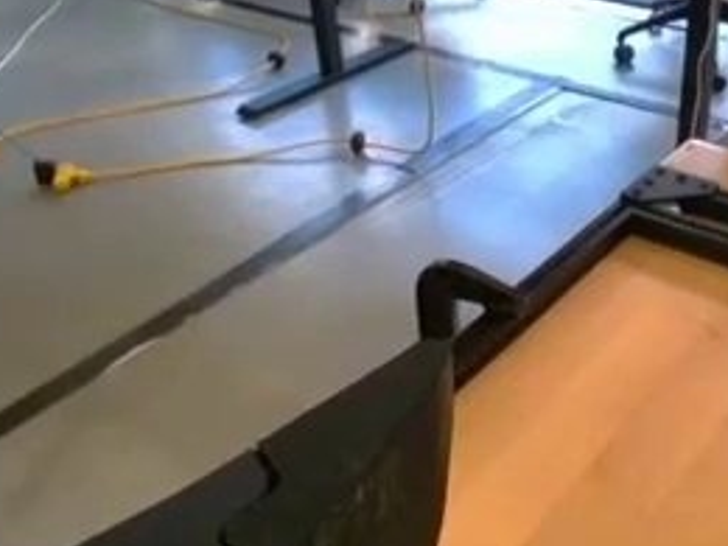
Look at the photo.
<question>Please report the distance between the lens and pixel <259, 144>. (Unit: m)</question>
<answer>2.92 meters</answer>
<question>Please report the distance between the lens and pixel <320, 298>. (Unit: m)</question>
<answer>2.21 meters</answer>
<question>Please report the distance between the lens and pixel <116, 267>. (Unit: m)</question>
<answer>2.42 meters</answer>
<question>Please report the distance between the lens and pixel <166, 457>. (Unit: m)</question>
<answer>1.84 meters</answer>
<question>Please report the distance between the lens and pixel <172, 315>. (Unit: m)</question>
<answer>2.22 meters</answer>
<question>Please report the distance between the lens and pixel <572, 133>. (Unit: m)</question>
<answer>2.76 meters</answer>
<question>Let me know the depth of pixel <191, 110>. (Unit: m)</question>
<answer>3.19 meters</answer>
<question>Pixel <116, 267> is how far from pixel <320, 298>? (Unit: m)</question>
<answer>0.55 meters</answer>
